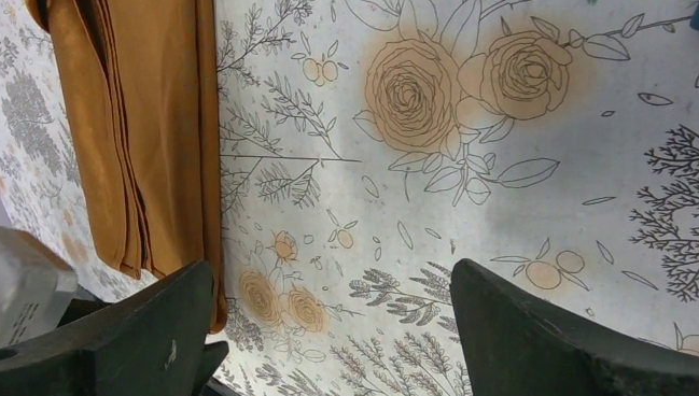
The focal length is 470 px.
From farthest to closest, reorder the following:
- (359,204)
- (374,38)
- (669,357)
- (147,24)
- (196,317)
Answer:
(147,24) → (359,204) → (374,38) → (196,317) → (669,357)

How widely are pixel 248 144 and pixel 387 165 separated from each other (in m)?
0.087

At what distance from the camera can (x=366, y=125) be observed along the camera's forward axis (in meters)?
0.187

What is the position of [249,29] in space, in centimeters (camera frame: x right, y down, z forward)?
(-4.5, -7.6, 21.1)

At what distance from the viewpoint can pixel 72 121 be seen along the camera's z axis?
0.333m

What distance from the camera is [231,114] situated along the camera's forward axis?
0.241 meters

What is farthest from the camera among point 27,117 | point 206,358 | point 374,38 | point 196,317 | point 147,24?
point 27,117

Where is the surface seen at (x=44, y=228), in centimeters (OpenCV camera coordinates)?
(-38.4, 3.9, 56.9)

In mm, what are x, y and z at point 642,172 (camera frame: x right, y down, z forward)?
(81, -7, 130)

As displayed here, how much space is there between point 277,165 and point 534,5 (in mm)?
137

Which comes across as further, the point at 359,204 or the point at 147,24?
the point at 147,24

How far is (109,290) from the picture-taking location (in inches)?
18.91

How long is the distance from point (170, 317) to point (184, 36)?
0.524ft

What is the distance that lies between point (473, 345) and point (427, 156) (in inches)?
2.91

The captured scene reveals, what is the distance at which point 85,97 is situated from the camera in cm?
31.1

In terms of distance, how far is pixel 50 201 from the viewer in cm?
51.3

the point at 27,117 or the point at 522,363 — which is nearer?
the point at 522,363

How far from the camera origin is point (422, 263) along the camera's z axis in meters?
0.193

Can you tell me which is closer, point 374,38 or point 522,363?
point 522,363

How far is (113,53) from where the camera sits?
0.274 m

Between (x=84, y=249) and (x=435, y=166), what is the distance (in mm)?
457

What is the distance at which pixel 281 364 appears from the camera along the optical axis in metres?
0.298

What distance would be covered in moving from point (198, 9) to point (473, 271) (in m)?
0.176
